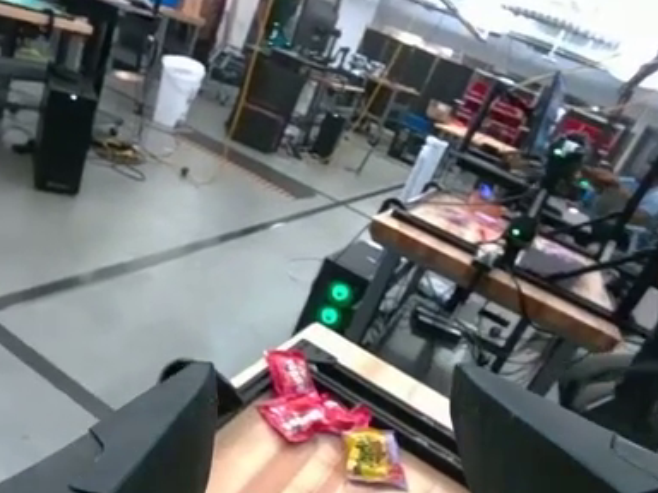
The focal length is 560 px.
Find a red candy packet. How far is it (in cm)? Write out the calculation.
Position in the image: (288, 365)
Edges: (284, 352), (296, 393)
Size in pixels = sqrt((296 - 284)^2 + (393 - 352)^2) = 43 px
Actual size: about 5.8 cm
Distance from the camera = focal length * actual size / size in pixels = 560 * 5.8 / 43 = 75.5 cm
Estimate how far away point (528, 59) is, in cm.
510.3
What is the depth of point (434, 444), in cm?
72.0
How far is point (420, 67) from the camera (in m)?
5.483
